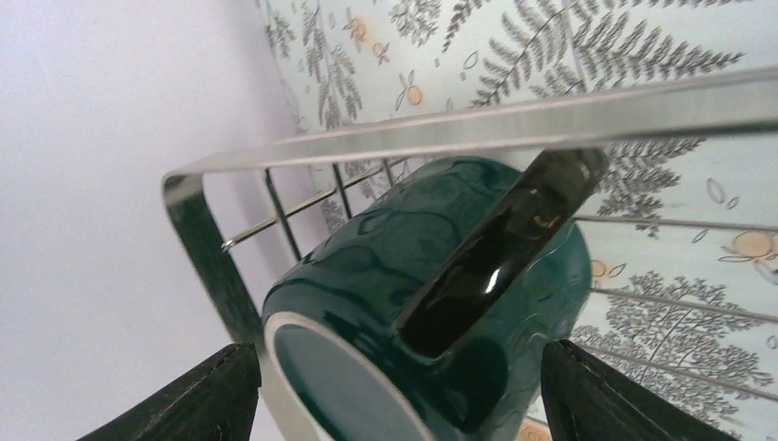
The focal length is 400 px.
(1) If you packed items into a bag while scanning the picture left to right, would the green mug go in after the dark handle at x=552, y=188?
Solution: no
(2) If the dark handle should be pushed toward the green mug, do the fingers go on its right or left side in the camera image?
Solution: right
